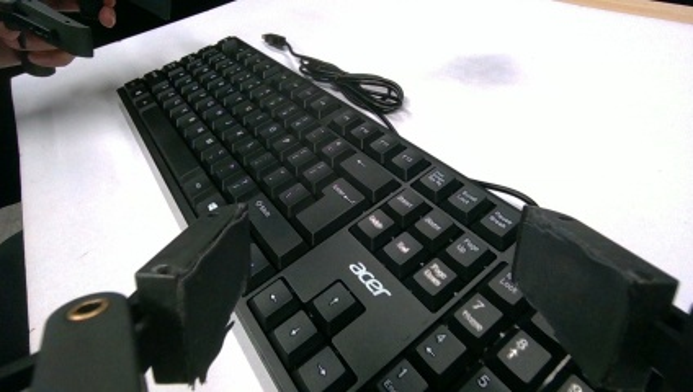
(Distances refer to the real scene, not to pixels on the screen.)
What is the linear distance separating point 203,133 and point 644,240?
261 millimetres

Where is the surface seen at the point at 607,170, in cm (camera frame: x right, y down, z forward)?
(14.4, -1.4, 19.5)

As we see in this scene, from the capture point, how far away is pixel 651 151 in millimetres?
200

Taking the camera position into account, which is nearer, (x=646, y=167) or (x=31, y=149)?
(x=646, y=167)

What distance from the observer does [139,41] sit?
0.461m

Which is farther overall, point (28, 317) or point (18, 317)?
point (18, 317)

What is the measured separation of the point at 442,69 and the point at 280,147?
0.165m

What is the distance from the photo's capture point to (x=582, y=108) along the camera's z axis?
0.236m

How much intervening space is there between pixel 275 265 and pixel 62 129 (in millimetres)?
291

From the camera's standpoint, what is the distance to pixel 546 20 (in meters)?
0.334

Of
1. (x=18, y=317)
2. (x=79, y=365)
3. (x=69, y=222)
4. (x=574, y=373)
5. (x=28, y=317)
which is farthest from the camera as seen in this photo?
(x=69, y=222)

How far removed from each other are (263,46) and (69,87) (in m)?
0.220

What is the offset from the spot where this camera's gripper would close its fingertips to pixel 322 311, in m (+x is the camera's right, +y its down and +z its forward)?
(-0.018, 0.040, 0.033)

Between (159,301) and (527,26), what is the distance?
38.2 cm

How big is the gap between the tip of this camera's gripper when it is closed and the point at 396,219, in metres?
0.062

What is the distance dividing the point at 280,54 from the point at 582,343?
0.368 meters

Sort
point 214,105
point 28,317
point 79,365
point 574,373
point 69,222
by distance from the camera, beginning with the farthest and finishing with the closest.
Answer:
point 214,105 → point 69,222 → point 28,317 → point 574,373 → point 79,365

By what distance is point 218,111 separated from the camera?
0.267 m

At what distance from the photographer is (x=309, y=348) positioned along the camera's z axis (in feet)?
0.455

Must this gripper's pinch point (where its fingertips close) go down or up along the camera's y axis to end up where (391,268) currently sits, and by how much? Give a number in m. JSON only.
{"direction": "down", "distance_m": 0.025}

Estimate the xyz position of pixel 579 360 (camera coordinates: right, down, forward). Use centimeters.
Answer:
(4.7, 3.3, 7.2)

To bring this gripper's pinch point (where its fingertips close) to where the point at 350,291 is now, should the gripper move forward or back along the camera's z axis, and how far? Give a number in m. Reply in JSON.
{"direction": "forward", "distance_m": 0.040}

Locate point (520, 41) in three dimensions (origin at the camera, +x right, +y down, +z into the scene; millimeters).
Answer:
(155, -138, 314)

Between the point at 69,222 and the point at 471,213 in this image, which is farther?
the point at 69,222

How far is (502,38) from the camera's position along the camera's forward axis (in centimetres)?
32.2

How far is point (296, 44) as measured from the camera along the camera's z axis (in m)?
0.378

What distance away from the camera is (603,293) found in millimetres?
66
